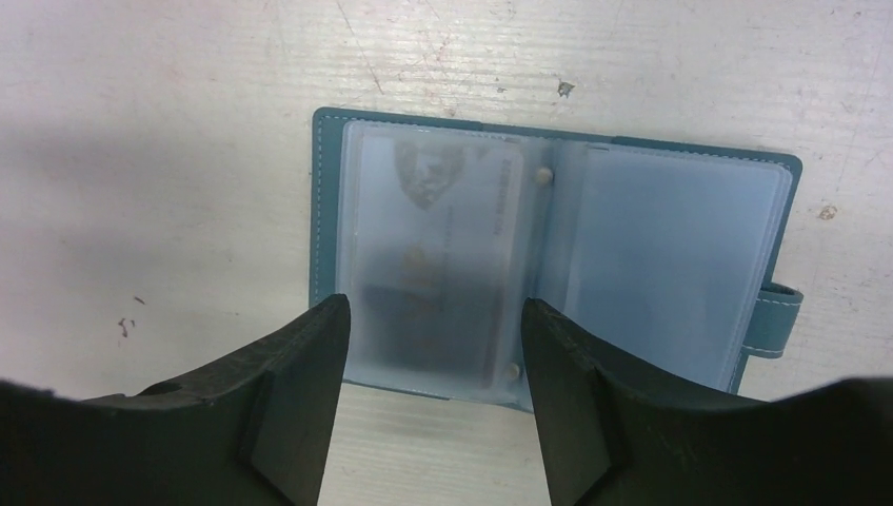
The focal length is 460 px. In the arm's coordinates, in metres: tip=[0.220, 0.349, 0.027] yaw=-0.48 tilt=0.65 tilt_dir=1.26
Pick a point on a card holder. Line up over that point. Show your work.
Card holder: pixel (491, 218)
Spot straight below the gripper: (438, 296)
Gap right in the image ≈ 0.018 m
Gap up in the image ≈ 0.028 m
Image right, in the arm's axes = (cos(yaw), sin(yaw)) = (cos(-0.48), sin(-0.48)) = (0.887, -0.462)
Image up, in the arm's axes = (-sin(yaw), cos(yaw)) = (0.462, 0.887)
Move = gap right × image right + gap up × image up = 0.018 × (0.887, -0.462) + 0.028 × (0.462, 0.887) = (0.029, 0.017) m
Goal = tip + move = (0.220, 0.349) + (0.029, 0.017) = (0.249, 0.366) m
Distance to move = √(0.029² + 0.017²) = 0.034 m
Lined up to begin with (within 0.02 m)? 0.034 ≥ 0.02, so no
